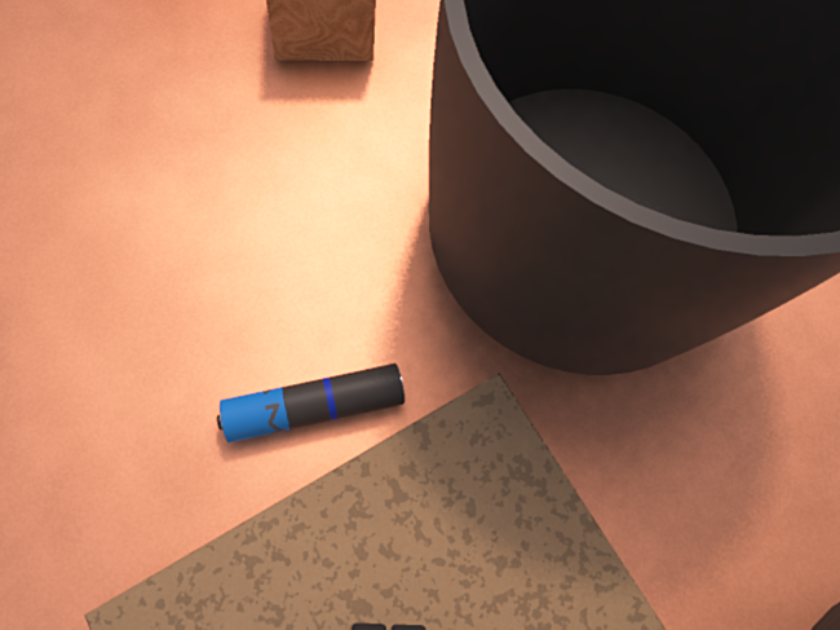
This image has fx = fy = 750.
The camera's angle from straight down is 20 degrees.
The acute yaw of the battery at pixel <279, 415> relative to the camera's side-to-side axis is 14 degrees.
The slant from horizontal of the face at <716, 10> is 86 degrees.
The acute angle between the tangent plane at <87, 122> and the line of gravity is 90 degrees.
